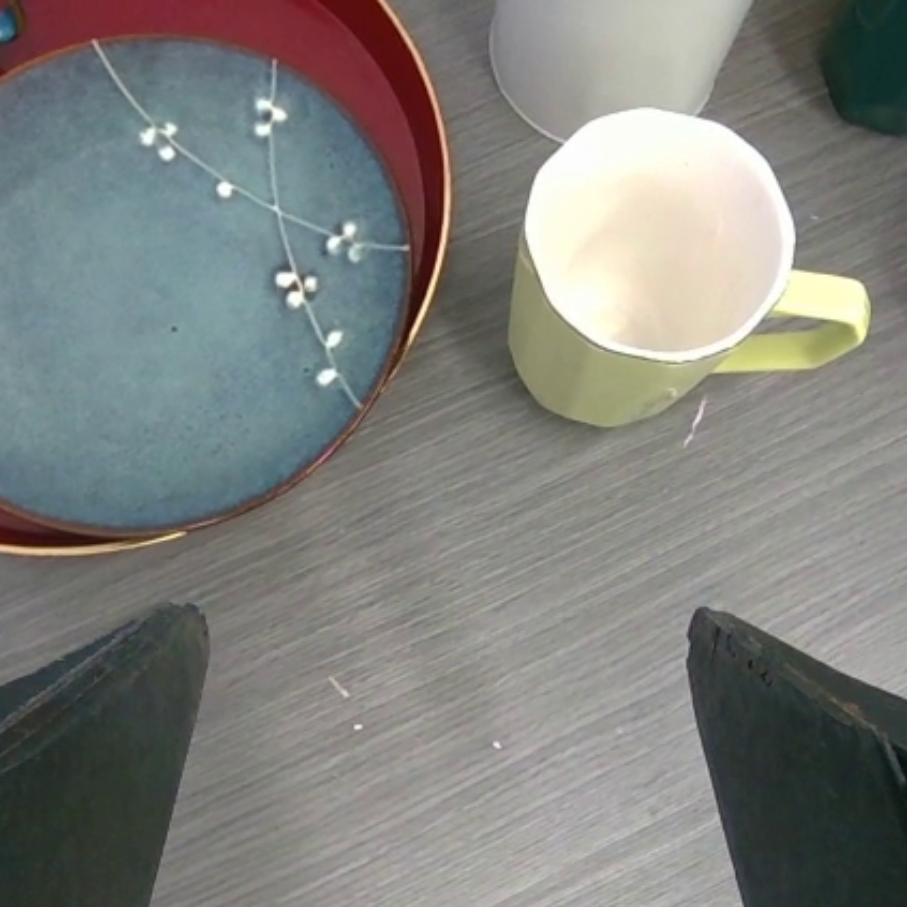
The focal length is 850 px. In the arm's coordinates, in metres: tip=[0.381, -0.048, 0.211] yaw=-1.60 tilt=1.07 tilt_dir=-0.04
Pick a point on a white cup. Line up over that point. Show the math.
White cup: at (573, 63)
Going straight down, the gripper lands at: (440, 658)
Error right in the image ≈ 0.051 m
Error up in the image ≈ 0.231 m
Image right, in the arm's axes = (cos(yaw), sin(yaw)) = (cos(-1.60), sin(-1.60)) = (-0.029, -1.000)
Image up, in the arm's axes = (-sin(yaw), cos(yaw)) = (1.000, -0.029)
Move = error right · image right + error up · image up = 0.051 · (-0.029, -1.000) + 0.231 · (1.000, -0.029) = (0.230, -0.058) m
Goal = tip + move = (0.381, -0.048) + (0.230, -0.058) = (0.611, -0.106) m
Distance to move = √(0.230² + (-0.058)²) = 0.237 m
Lined up before moving (within 0.02 m)? 0.237 ≥ 0.02, so no
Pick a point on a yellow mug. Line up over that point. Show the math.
Yellow mug: at (659, 226)
Going straight down, the gripper lands at: (440, 658)
Error right in the image ≈ 0.071 m
Error up in the image ≈ 0.138 m
Image right, in the arm's axes = (cos(yaw), sin(yaw)) = (cos(-1.60), sin(-1.60)) = (-0.029, -1.000)
Image up, in the arm's axes = (-sin(yaw), cos(yaw)) = (1.000, -0.029)
Move = error right · image right + error up · image up = 0.071 · (-0.029, -1.000) + 0.138 · (1.000, -0.029) = (0.136, -0.075) m
Goal = tip + move = (0.381, -0.048) + (0.136, -0.075) = (0.517, -0.123) m
Distance to move = √(0.136² + (-0.075)²) = 0.155 m
Lined up before moving (within 0.02 m)? 0.155 ≥ 0.02, so no
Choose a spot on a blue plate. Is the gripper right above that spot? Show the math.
Blue plate: at (140, 277)
Going straight down, the gripper lands at: (440, 658)
Error right in the image ≈ -0.125 m
Error up in the image ≈ 0.153 m
Image right, in the arm's axes = (cos(yaw), sin(yaw)) = (cos(-1.60), sin(-1.60)) = (-0.029, -1.000)
Image up, in the arm's axes = (-sin(yaw), cos(yaw)) = (1.000, -0.029)
Move = error right · image right + error up · image up = -0.125 · (-0.029, -1.000) + 0.153 · (1.000, -0.029) = (0.157, 0.121) m
Goal = tip + move = (0.381, -0.048) + (0.157, 0.121) = (0.538, 0.073) m
Distance to move = √(0.157² + 0.121²) = 0.198 m
Lined up (within 0.02 m)? 0.198 ≥ 0.02, so no
